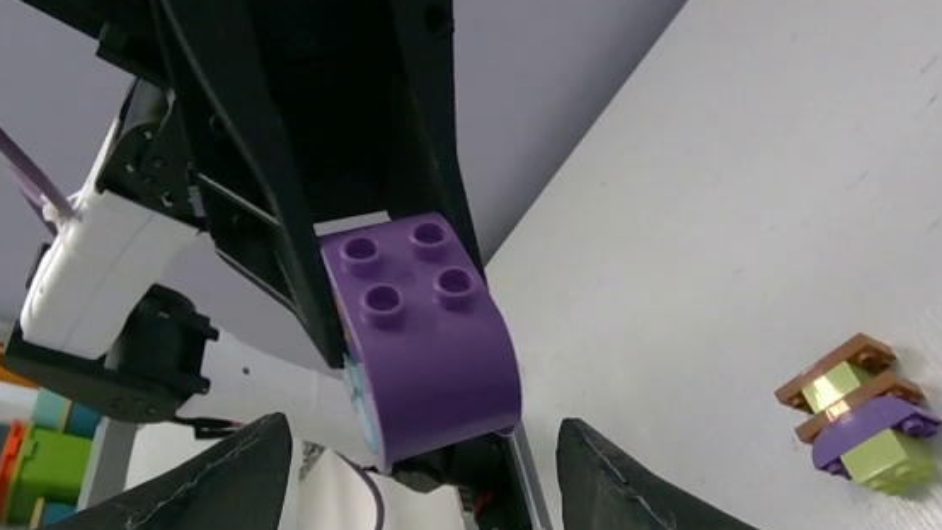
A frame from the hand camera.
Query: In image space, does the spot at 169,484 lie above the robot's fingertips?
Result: no
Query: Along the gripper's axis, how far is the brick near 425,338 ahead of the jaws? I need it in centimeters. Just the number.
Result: 0.7
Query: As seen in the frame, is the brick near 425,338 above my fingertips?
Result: yes
